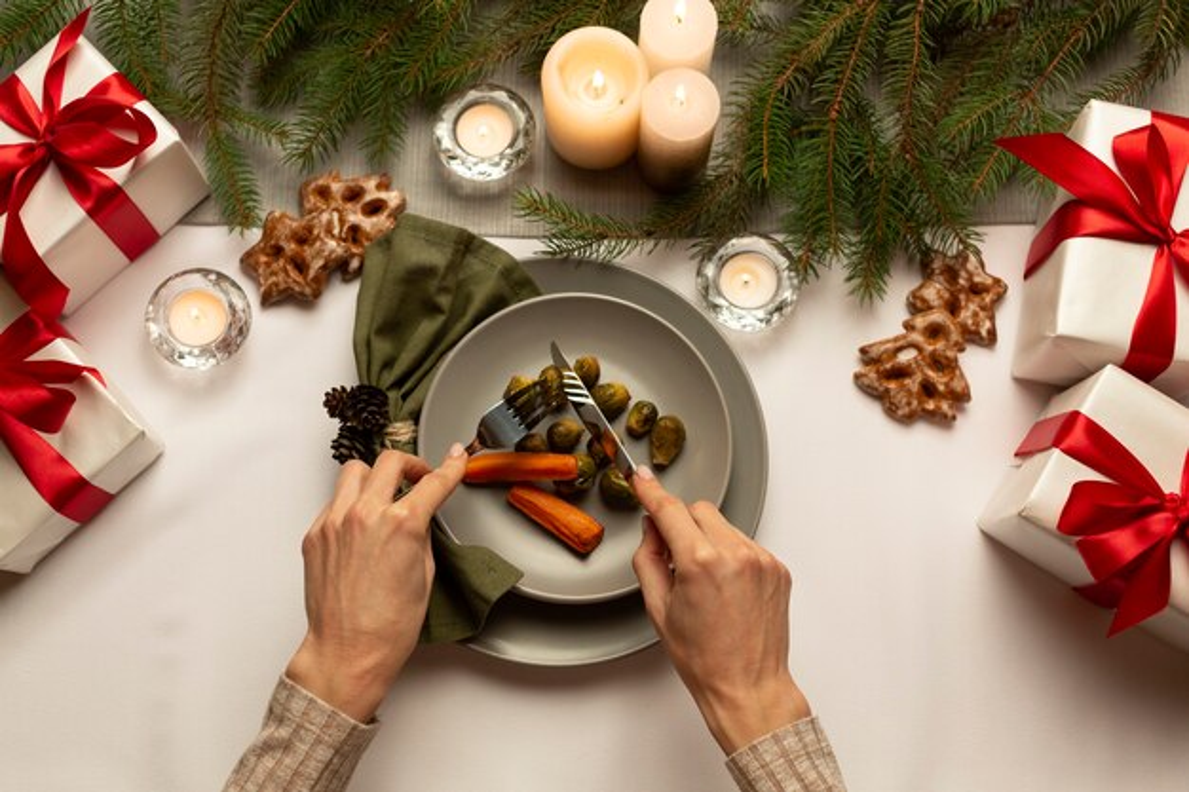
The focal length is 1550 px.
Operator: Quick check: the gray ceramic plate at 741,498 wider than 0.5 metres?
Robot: No.
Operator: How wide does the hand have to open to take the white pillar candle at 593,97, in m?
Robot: 0.063 metres, roughly.
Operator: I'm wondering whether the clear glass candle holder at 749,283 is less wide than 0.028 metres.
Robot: No.
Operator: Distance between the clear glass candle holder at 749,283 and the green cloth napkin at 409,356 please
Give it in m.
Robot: Just about 0.232 metres.
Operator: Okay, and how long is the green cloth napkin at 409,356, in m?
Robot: 0.277 metres or so.
